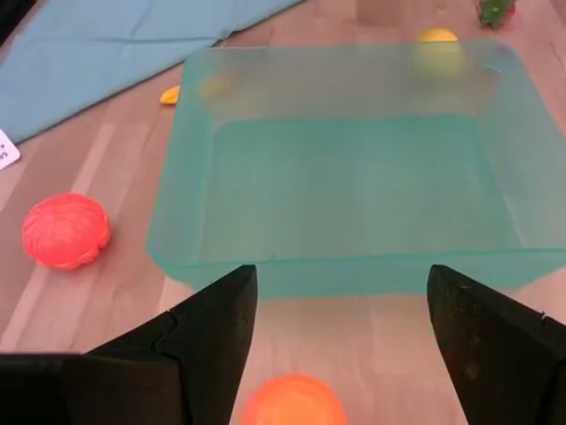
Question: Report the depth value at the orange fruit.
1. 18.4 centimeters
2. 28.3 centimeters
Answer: 1

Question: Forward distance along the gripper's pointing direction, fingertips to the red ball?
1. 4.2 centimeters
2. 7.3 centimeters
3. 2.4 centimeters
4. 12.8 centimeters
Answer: 4

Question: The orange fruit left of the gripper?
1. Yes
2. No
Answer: 1

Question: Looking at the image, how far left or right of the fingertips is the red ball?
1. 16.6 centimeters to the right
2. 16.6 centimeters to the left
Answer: 2

